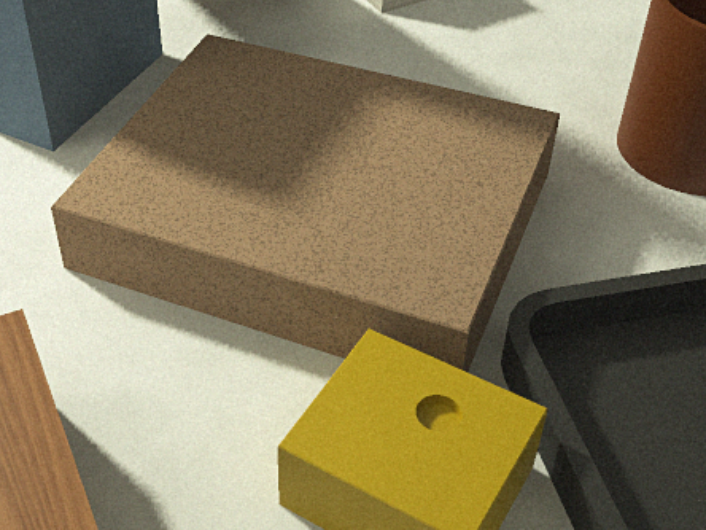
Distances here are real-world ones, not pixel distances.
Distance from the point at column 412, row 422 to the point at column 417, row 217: 104 mm
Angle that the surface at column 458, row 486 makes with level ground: 0°
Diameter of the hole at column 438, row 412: 16 mm
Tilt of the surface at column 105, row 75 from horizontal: 90°
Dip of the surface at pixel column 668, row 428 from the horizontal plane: 0°
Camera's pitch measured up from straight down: 46°
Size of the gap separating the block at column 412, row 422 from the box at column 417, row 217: 10 mm
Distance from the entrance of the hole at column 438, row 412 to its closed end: 5 mm
